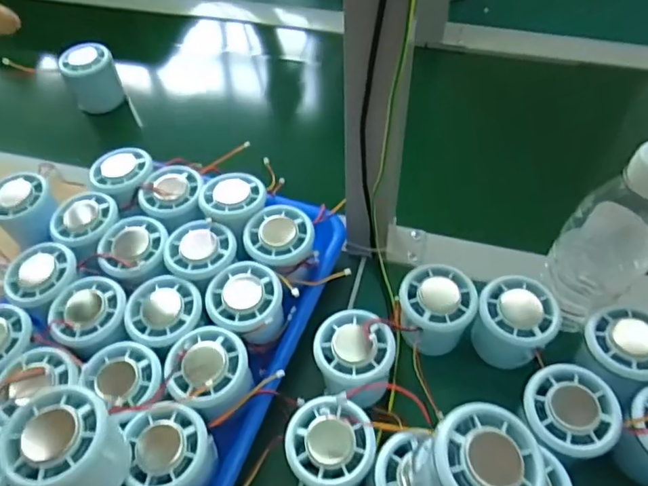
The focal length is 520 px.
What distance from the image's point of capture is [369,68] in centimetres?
31.3

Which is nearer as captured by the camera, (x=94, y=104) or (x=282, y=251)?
(x=282, y=251)

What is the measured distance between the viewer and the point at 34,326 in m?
0.391

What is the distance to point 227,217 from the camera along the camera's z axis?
1.392 feet

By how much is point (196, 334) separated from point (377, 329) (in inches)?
5.16

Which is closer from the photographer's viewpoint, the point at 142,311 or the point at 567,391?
the point at 567,391

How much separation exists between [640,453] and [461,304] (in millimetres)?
142

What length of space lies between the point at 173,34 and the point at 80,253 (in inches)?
28.64

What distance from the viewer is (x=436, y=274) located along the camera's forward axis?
1.307 ft

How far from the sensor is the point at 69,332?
1.245ft

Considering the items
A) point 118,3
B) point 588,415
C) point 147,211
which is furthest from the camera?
point 118,3

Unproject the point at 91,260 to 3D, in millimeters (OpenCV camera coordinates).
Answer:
(-191, 15, 424)

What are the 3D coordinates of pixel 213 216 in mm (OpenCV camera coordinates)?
(-91, -22, 425)

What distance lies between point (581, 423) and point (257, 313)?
22.8cm

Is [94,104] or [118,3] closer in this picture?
[94,104]

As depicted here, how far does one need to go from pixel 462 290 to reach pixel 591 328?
0.300 ft

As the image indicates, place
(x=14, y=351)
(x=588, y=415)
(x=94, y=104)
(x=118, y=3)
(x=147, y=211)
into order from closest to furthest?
(x=588, y=415) → (x=14, y=351) → (x=147, y=211) → (x=94, y=104) → (x=118, y=3)

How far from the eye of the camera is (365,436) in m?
0.334

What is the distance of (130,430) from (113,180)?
0.744ft

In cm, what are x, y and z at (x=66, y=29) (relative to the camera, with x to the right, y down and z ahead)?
(-46.0, -38.1, 92.1)

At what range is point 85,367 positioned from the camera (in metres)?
0.360

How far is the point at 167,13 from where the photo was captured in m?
0.989

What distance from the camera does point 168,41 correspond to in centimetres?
101.0
